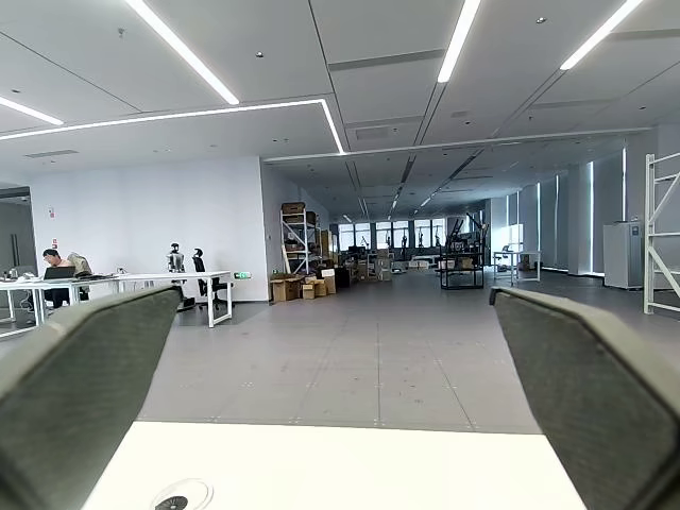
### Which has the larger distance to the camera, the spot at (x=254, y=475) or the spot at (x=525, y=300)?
The spot at (x=254, y=475).

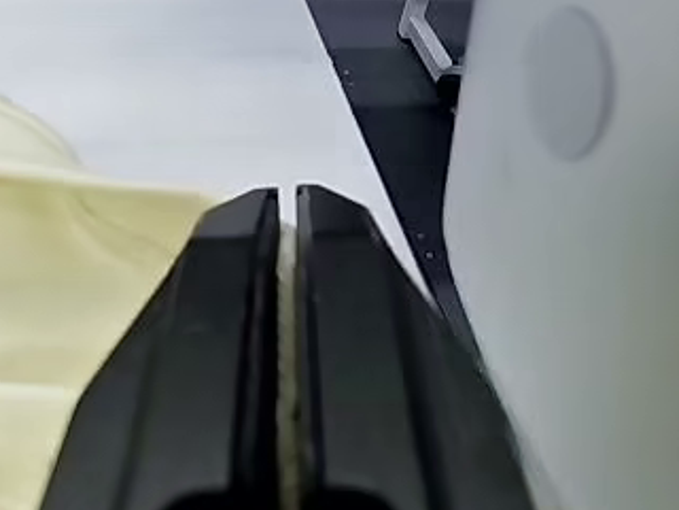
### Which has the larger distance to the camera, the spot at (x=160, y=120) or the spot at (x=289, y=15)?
The spot at (x=289, y=15).

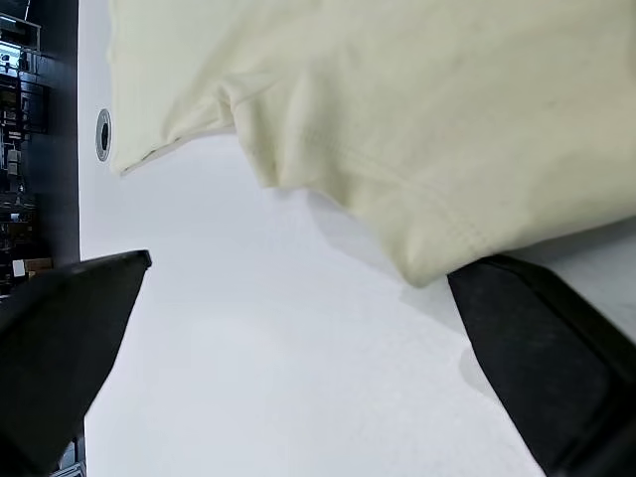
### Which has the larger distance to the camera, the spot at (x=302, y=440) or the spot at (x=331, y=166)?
The spot at (x=302, y=440).

